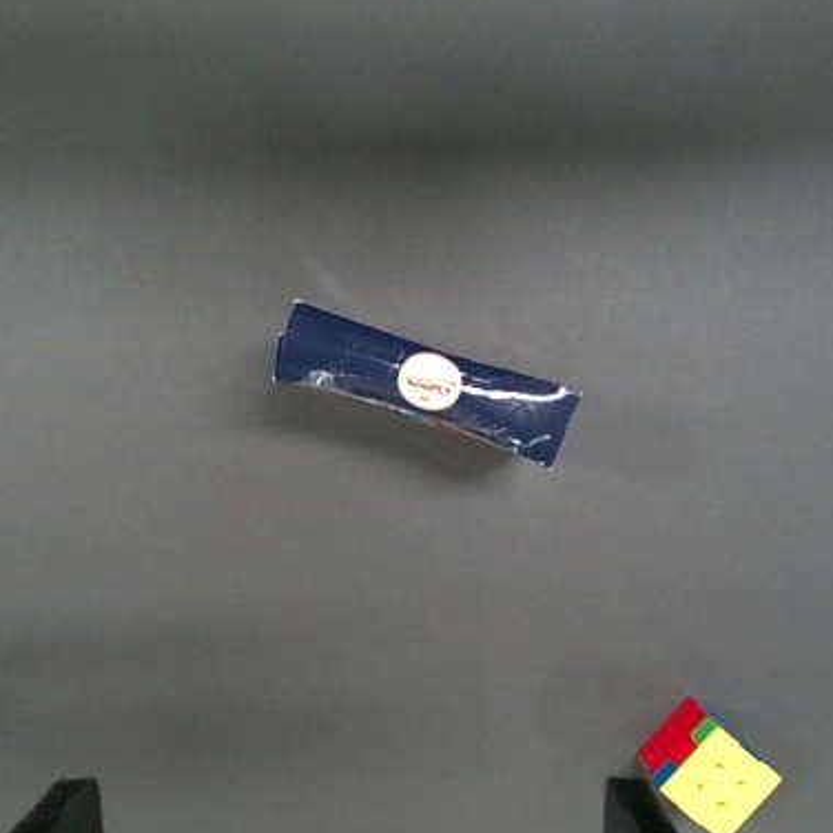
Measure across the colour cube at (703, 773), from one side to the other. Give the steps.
Real size ≈ 5.7 cm
Edges: (676, 803), (736, 737)
Apparent size = sqrt((736 - 676)^2 + (803 - 737)^2) = 89 px
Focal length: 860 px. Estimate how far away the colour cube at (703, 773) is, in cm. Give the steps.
Depth = focal length * real size / apparent size = 860 * 5.7 / 89 = 55.1 cm
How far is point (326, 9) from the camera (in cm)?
52.9
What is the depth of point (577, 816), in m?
0.599
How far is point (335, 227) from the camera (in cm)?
54.6
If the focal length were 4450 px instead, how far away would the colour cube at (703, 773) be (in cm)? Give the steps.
Depth = focal length * real size / apparent size = 4450 * 5.7 / 89 = 285.0 cm
